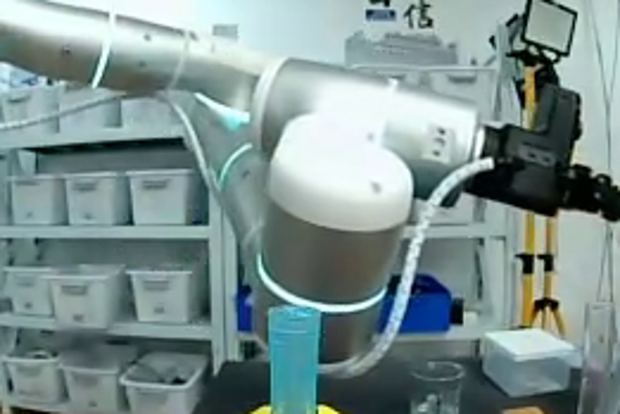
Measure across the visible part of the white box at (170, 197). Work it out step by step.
True span ≈ 29.2 cm
Opposite edges: (131, 197), (198, 197)
Span in pixels = 198 - 131 = 67 px
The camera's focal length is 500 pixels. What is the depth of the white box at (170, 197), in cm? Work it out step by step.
Depth = focal length · true span / span in pixels = 500 · 29.2 / 67 = 217.9 cm
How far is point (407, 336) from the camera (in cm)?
190.2
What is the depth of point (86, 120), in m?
2.068
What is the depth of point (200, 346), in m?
2.386
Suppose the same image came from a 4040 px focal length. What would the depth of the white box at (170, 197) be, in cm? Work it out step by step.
Depth = focal length · true span / span in pixels = 4040 · 29.2 / 67 = 1760.7 cm
